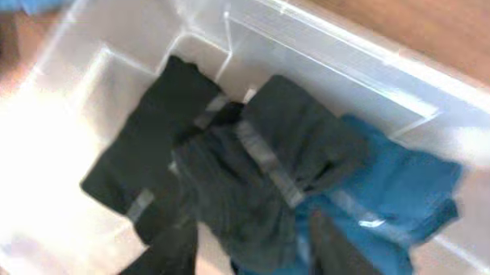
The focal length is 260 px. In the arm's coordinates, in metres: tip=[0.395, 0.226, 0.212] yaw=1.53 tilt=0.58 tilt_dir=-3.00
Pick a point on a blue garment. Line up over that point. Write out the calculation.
Blue garment: pixel (397, 185)
Going straight down, the gripper lands at: (260, 190)
Offset right in the picture ≈ 0.110 m
Offset up in the picture ≈ 0.006 m
Picture right, in the arm's axes = (cos(yaw), sin(yaw)) = (cos(1.53), sin(1.53)) = (0.041, 0.999)
Picture up, in the arm's axes = (-sin(yaw), cos(yaw)) = (-0.999, 0.041)
Move = offset right * picture right + offset up * picture up = 0.110 * (0.041, 0.999) + 0.006 * (-0.999, 0.041) = (-0.001, 0.110) m
Target = tip + move = (0.395, 0.226) + (-0.001, 0.110) = (0.394, 0.336) m
Length of the move = sqrt((-0.001)^2 + 0.110^2) = 0.110 m
Lined up before the move (within 0.02 m)? 0.110 >= 0.02, so no
